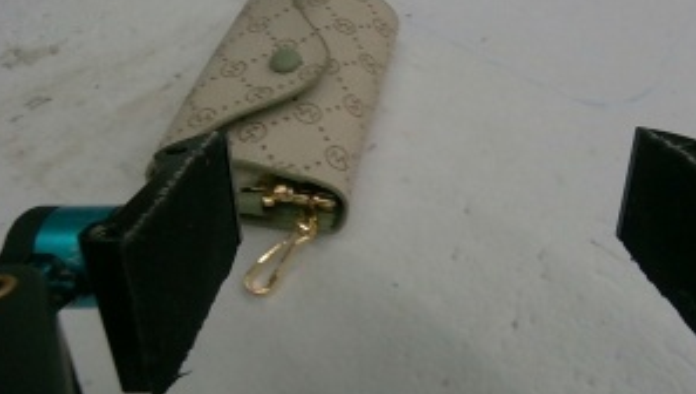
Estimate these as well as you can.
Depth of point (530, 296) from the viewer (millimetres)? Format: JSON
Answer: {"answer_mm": 151}
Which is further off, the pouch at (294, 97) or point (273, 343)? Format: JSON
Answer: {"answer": "pouch at (294, 97)"}
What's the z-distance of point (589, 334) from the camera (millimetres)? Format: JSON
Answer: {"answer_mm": 144}
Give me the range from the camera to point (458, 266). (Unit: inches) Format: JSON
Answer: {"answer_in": 6.2}
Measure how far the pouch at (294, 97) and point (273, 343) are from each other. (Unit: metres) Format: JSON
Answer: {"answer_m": 0.075}
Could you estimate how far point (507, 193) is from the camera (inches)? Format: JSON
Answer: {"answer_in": 6.9}
